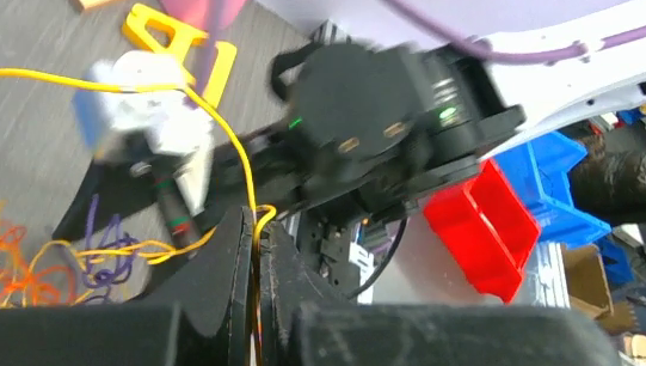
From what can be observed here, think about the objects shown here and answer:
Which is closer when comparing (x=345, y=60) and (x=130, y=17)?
(x=345, y=60)

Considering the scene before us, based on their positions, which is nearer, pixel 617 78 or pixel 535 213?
pixel 617 78

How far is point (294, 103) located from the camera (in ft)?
0.751

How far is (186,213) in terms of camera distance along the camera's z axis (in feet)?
0.808

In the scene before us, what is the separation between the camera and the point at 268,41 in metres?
0.671

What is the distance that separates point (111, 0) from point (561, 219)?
2.327 feet

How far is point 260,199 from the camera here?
28.4cm

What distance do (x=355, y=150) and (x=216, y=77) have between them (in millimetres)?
372

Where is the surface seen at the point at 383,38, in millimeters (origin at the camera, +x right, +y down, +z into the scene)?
(92, -222, 801)

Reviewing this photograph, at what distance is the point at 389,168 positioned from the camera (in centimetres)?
31.5

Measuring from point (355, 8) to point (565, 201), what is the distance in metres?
0.509

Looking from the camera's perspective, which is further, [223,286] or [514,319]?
[223,286]

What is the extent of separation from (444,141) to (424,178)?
0.081 ft

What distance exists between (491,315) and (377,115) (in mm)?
202

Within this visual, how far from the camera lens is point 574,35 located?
0.344 m

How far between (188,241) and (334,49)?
0.112 m

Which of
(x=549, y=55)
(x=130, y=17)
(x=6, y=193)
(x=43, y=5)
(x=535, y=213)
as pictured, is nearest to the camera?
(x=549, y=55)

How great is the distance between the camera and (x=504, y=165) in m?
0.821

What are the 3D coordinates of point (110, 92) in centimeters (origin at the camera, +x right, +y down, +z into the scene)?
(-8.8, -3.7, 20.4)

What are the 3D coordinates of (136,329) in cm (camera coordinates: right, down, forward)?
(-1.2, 0.9, 3.3)

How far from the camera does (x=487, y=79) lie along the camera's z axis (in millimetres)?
330

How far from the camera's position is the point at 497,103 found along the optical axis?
0.328 meters

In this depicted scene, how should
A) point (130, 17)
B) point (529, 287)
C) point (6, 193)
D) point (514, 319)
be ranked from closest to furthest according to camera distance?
point (514, 319) → point (6, 193) → point (130, 17) → point (529, 287)
